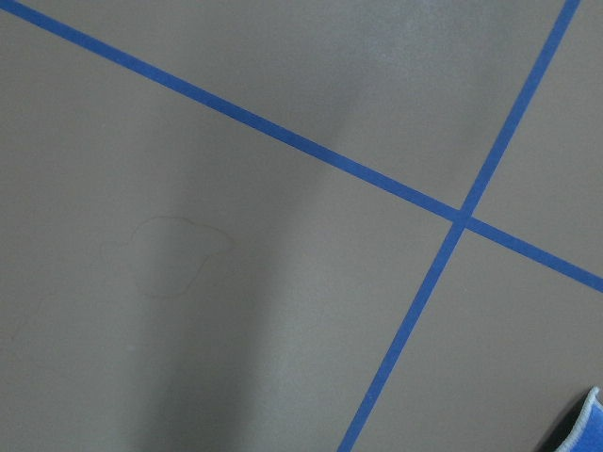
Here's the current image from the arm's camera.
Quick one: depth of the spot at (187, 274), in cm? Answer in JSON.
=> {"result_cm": 34.9}
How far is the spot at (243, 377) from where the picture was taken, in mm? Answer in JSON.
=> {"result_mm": 354}
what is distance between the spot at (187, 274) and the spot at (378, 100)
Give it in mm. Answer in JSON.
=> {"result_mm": 203}
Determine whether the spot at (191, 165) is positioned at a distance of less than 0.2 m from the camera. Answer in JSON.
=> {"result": false}
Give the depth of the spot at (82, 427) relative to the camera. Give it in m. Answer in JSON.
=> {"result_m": 0.362}
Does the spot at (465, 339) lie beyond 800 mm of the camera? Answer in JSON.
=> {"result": false}
